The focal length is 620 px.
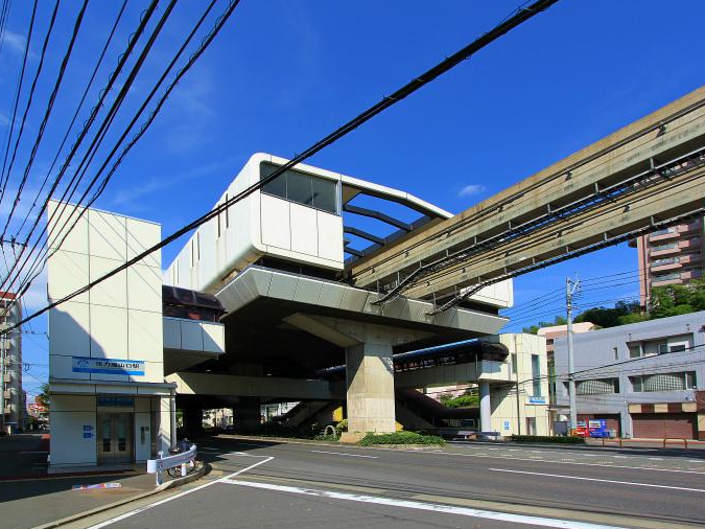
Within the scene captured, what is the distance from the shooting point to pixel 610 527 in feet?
28.3

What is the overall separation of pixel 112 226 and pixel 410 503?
16.1 meters

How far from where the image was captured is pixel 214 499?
12481 mm

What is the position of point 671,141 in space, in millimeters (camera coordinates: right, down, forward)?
(10021, -3860, 19545)

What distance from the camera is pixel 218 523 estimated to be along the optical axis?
9700mm

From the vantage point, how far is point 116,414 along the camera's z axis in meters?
22.1

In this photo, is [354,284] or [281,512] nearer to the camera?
[281,512]

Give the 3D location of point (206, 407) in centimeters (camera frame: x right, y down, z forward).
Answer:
(-1724, 1681, 7376)

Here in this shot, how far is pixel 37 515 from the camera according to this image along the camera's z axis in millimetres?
11004

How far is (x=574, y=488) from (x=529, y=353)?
38.0 meters

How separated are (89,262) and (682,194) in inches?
813

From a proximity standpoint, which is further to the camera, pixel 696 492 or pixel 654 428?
pixel 654 428

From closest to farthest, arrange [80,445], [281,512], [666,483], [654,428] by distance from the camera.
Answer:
[281,512] → [666,483] → [80,445] → [654,428]

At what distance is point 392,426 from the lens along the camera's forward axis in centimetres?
3823

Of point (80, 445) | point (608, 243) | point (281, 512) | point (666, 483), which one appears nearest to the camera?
point (281, 512)

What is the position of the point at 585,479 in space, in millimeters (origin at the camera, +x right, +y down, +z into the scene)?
(5504, 5072, 14740)

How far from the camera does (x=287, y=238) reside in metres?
33.9

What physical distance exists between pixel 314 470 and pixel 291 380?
123ft

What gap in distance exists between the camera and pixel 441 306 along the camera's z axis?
37329mm

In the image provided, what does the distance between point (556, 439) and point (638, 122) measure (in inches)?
877

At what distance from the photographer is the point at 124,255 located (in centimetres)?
2272

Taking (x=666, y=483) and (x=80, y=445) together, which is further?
(x=80, y=445)

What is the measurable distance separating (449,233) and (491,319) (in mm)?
17002
